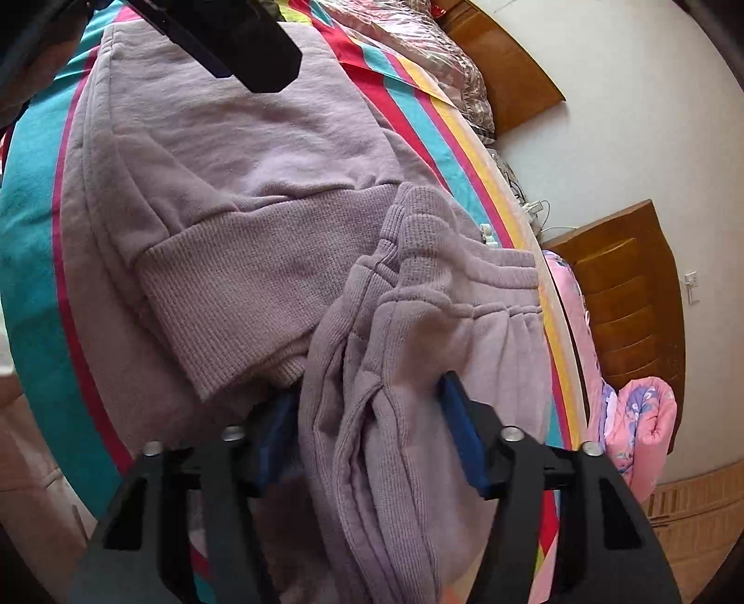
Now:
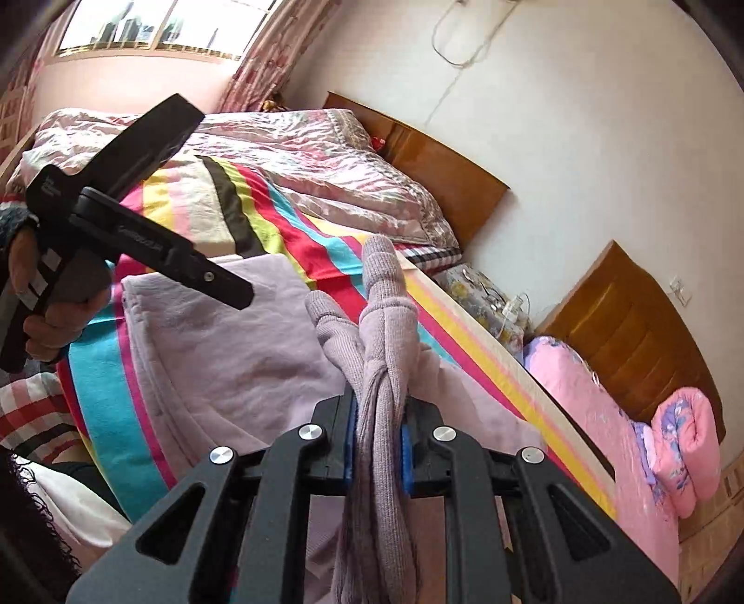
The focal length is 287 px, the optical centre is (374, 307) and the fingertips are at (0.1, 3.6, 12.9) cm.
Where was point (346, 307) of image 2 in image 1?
[371, 96]
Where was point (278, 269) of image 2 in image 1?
[303, 31]
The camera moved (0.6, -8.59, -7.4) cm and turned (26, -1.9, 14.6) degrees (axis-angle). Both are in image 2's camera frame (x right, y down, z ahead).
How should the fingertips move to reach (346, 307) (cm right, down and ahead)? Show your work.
Same point in image 1: (371, 96)
Lens distortion: too large to triangulate
Estimated depth: about 39.0 cm
Right of the camera = (x - centre x) * depth / focal length = (346 - 374) * 39.0 / 287 = -3.8 cm
Down from the camera = (y - centre y) * depth / focal length = (307 - 307) * 39.0 / 287 = 0.0 cm
From the fingertips = (right, down, depth) - fingertips = (-3.8, 0.0, 39.0) - (0.1, 3.6, 12.9) = (-3.9, -3.6, 26.1) cm
Between the fingers? no
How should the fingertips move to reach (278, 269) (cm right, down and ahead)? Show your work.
Same point in image 1: (303, 31)
Lens distortion: too large to triangulate
Estimated depth: about 32.7 cm
Right of the camera: about -11.5 cm
Down from the camera: about -4.6 cm
From the fingertips = (right, down, depth) - fingertips = (-11.5, -4.6, 32.7) - (0.1, 3.6, 12.9) = (-11.6, -8.2, 19.8) cm
Between the fingers? no
